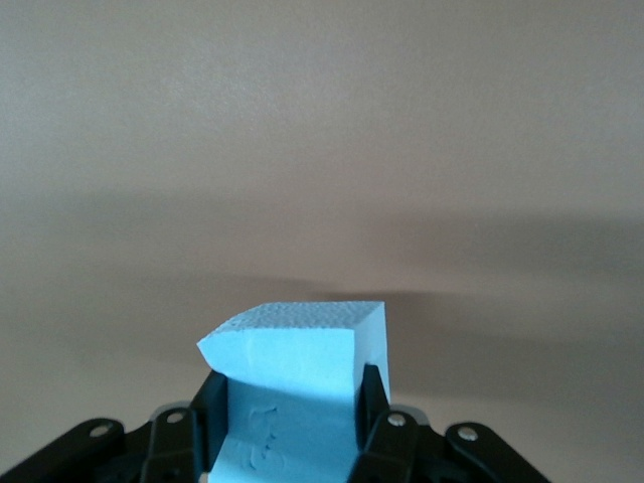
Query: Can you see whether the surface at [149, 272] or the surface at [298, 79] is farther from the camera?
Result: the surface at [149, 272]
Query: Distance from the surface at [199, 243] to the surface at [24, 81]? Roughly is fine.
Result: approximately 6 in
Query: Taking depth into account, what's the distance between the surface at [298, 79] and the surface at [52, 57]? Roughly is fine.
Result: approximately 6 in
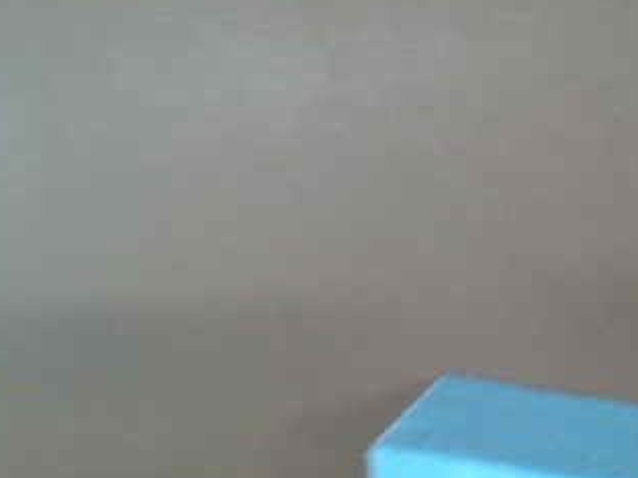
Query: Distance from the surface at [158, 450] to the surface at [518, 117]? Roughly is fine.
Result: approximately 6 in
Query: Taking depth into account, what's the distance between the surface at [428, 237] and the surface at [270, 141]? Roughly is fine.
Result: approximately 2 in
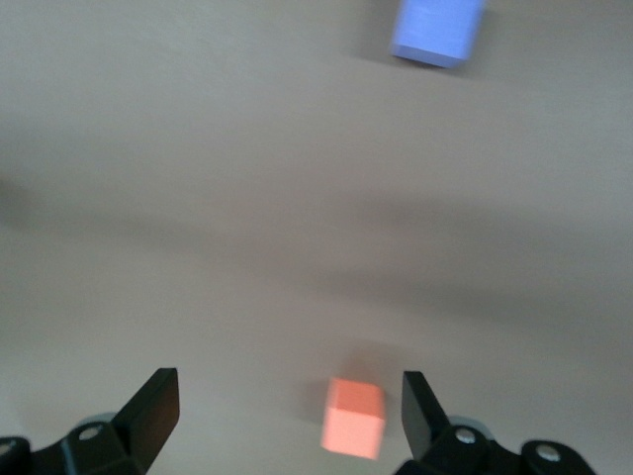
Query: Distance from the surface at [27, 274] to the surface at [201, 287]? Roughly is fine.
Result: approximately 9 in
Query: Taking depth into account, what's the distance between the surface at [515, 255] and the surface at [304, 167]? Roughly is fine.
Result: approximately 10 in
